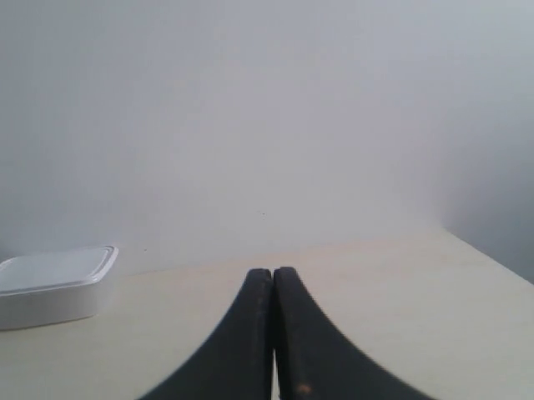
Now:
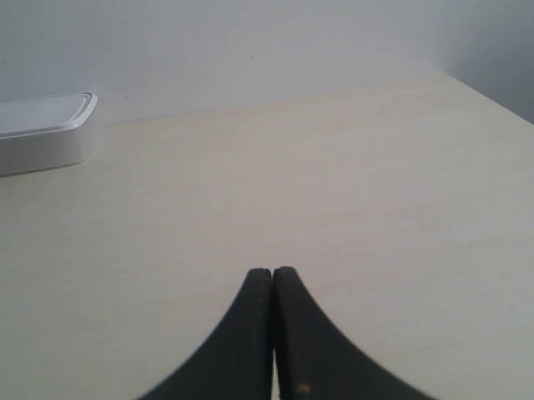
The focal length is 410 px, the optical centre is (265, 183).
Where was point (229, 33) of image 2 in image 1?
[244, 195]
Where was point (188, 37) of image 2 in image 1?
[206, 197]
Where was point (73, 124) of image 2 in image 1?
[93, 279]
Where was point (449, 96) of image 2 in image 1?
[449, 253]
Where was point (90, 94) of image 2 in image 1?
[112, 248]
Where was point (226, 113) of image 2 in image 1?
[238, 265]
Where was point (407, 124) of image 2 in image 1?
[411, 281]
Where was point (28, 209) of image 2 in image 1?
[40, 367]
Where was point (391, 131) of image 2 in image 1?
[396, 288]
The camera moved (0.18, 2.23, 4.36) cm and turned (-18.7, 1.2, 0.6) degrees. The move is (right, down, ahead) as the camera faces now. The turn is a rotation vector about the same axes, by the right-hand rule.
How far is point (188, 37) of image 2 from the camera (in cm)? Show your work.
Match in image 1: (206, 197)
Lens distortion: small
With the camera's turn undone = (206, 197) rotated by (18.7, -1.2, -0.6) degrees = (194, 60)
Disparity in y = 60 − 37 = 23 px
Pixels from centre = 60 − 183 = -123 px
Depth = (focal length × move down − pixels from centre × move ahead) ÷ disparity = (410 × 2.23 − (-123) × 4.36) ÷ 23 = (914.3 − (-536.28)) ÷ 23 = 1450.58 ÷ 23 = 63.1 cm
